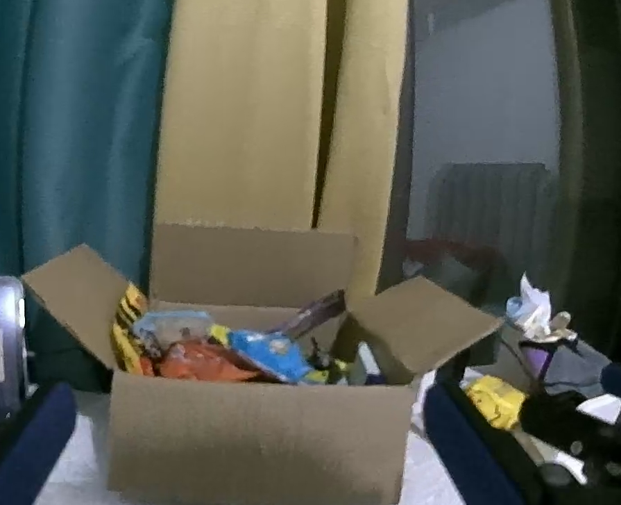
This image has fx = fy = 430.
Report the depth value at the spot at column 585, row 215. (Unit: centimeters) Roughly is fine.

107 cm.

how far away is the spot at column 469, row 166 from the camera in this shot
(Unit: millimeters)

1038 mm.

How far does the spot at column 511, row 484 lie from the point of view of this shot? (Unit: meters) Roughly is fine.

0.07 m.

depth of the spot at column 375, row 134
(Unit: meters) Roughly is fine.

0.52 m.

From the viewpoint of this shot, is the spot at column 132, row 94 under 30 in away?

Yes.

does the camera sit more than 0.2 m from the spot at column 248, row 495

Yes.

